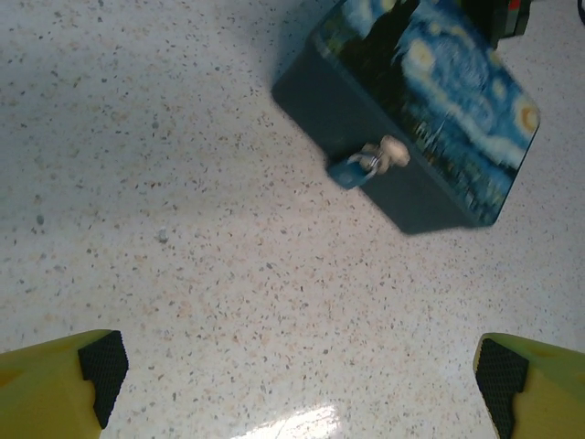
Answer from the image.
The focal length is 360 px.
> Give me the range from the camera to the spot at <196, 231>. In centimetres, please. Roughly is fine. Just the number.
23
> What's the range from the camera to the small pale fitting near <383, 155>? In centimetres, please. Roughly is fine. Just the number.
23
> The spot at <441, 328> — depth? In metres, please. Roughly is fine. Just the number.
0.30
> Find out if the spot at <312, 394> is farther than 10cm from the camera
Yes
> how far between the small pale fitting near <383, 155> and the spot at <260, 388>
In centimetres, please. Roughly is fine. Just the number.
17
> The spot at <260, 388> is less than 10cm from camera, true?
No
